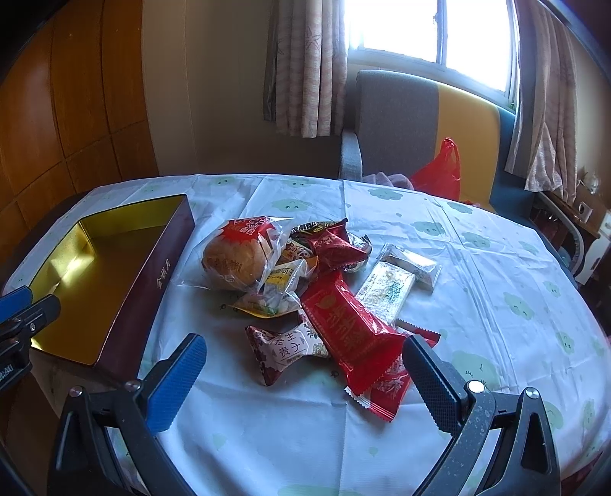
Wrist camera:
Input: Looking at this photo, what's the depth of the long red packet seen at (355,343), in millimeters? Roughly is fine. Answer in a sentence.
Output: The long red packet seen at (355,343) appears at a camera distance of 183 millimetres.
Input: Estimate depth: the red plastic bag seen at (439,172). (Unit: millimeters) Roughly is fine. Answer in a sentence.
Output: Judging by eye, the red plastic bag seen at (439,172) is 608 millimetres from the camera.
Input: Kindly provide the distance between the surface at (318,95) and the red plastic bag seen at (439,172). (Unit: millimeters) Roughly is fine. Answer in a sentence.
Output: distance from the surface at (318,95) to the red plastic bag seen at (439,172) is roughly 634 millimetres
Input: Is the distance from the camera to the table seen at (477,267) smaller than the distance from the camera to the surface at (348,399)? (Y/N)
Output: N
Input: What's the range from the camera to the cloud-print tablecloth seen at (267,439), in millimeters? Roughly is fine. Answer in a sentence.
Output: The cloud-print tablecloth seen at (267,439) appears at a camera distance of 140 millimetres.
